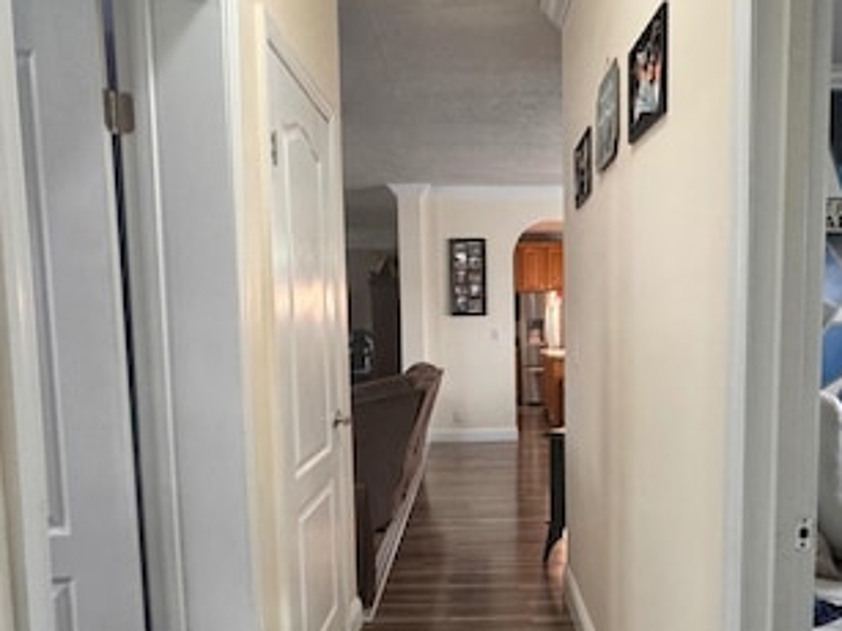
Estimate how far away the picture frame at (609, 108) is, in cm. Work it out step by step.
Edges: (607, 66), (607, 168)
Physical size ≈ 30.6 cm
Apparent size = 168 − 66 = 102 px
Focal length ≈ 680 px
Depth = focal length × physical size / apparent size = 680 × 30.6 / 102 = 204.0 cm
